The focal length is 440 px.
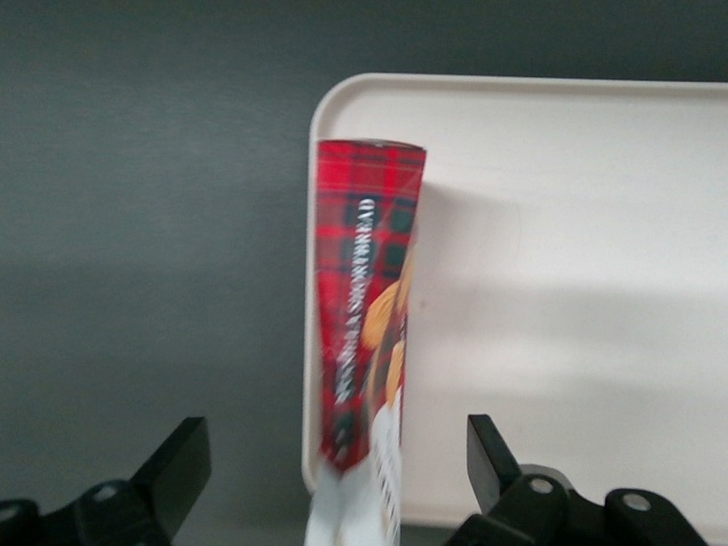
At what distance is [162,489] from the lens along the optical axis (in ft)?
0.378

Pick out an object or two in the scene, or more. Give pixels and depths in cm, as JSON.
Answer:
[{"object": "red cookie box", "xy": [366, 342], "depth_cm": 16.2}]

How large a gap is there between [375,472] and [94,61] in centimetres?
28.1

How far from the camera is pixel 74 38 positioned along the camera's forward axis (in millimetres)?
263

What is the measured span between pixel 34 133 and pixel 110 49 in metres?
0.071

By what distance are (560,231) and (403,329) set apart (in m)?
0.117

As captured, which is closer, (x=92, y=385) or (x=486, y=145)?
(x=486, y=145)

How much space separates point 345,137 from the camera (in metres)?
0.258

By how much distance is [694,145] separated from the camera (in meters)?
0.245

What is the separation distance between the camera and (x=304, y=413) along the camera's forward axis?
0.906ft

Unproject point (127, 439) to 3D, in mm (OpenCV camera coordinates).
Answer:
(-160, 108, 293)

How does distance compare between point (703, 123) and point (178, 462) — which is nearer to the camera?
point (178, 462)

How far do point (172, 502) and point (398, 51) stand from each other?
242 millimetres

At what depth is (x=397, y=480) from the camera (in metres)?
0.202

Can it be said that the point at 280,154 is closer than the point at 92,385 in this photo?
Yes

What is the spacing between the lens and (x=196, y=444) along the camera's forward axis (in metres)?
0.138

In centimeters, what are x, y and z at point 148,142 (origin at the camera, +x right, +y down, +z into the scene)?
(-13.4, -8.3, 26.8)

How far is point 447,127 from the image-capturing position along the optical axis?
253 millimetres
